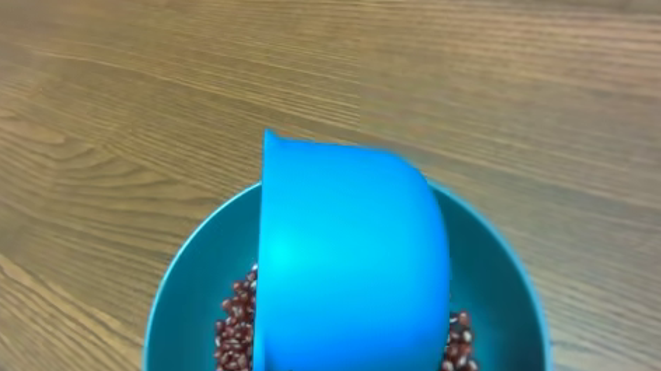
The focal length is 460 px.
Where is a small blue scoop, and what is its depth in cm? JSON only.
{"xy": [352, 241], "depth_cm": 9.8}
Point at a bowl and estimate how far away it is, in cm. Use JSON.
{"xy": [492, 291], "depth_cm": 19.9}
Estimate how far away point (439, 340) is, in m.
0.101
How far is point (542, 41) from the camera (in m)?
0.339
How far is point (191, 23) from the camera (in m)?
0.454
